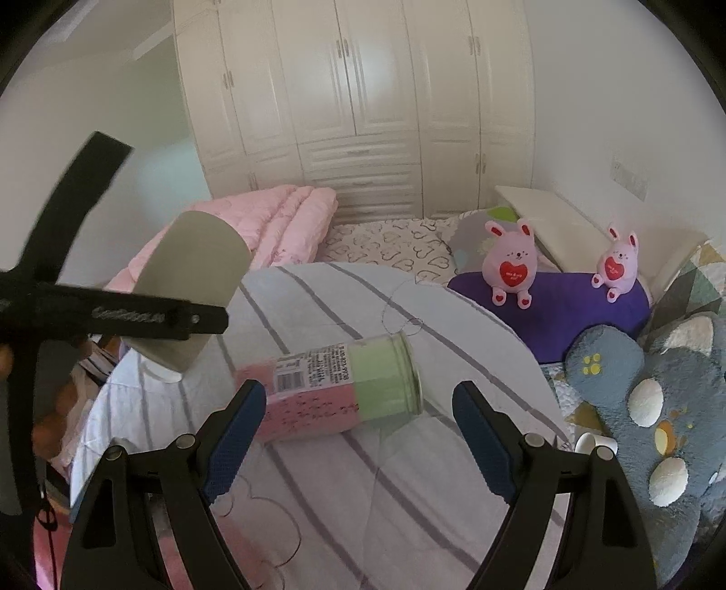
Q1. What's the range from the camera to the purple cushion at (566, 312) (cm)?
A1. 48 centimetres, roughly.

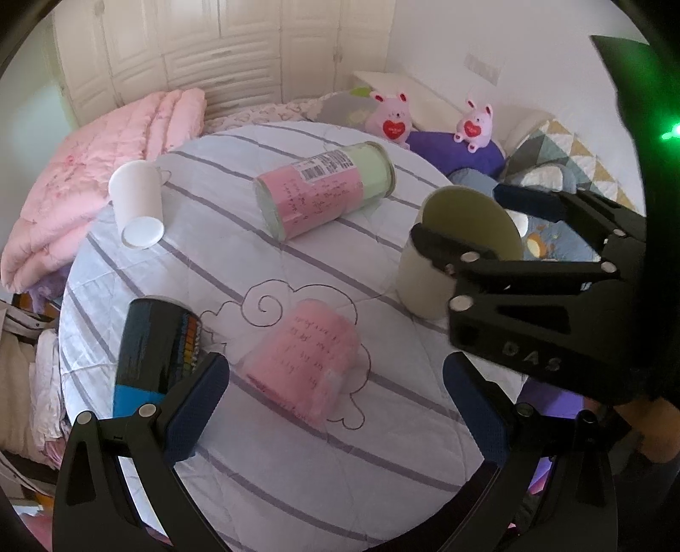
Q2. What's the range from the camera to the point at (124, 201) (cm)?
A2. 20 centimetres, roughly.

